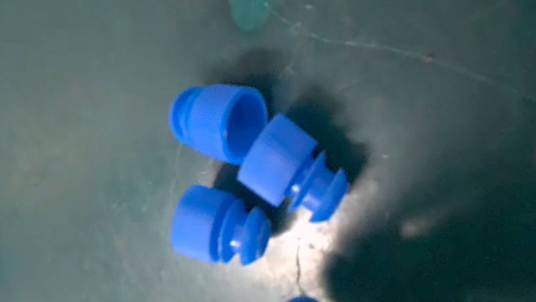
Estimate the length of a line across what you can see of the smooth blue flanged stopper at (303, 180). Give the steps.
True span ≈ 2.1 cm
Opposite edges: (254, 142), (337, 206)
Span in the image = √((337 - 254)² + (206 - 142)²) = 105 px
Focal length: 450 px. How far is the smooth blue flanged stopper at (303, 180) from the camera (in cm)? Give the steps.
Distance = focal length · true span / span in the image = 450 · 2.1 / 105 = 9.0 cm
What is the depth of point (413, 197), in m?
0.095
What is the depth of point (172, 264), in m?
0.132
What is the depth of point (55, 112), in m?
0.145
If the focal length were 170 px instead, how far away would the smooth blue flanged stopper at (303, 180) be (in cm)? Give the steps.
Distance = focal length · true span / span in the image = 170 · 2.1 / 105 = 3.4 cm
